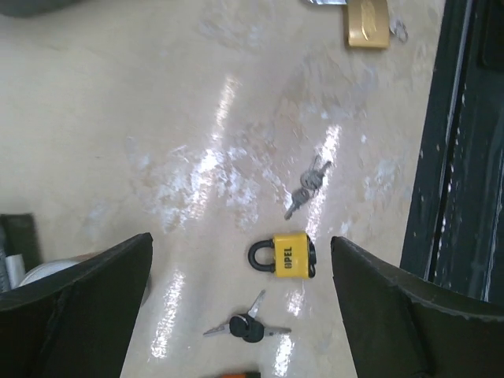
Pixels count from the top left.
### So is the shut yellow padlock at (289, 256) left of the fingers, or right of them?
right

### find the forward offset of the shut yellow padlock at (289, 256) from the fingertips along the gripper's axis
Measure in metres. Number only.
0.079

